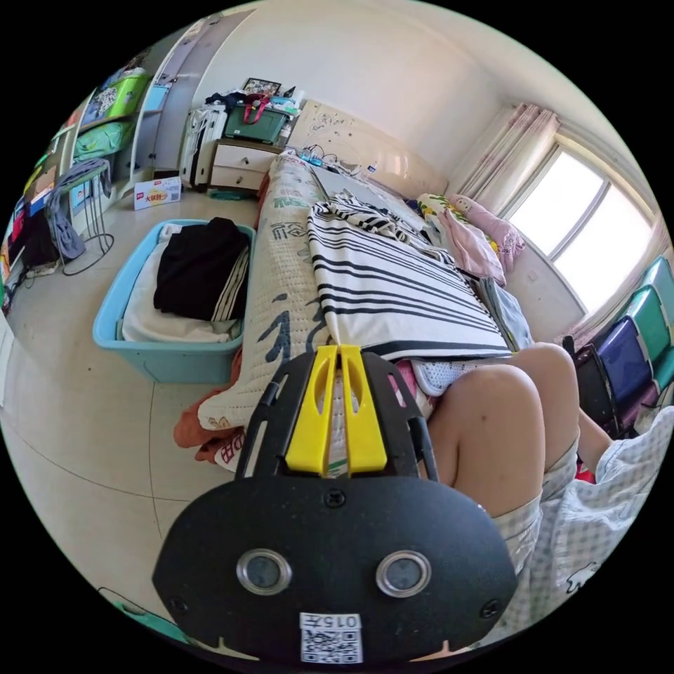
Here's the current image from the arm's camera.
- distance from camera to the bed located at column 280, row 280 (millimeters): 227
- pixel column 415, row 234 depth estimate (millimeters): 660
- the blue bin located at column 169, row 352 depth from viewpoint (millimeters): 291
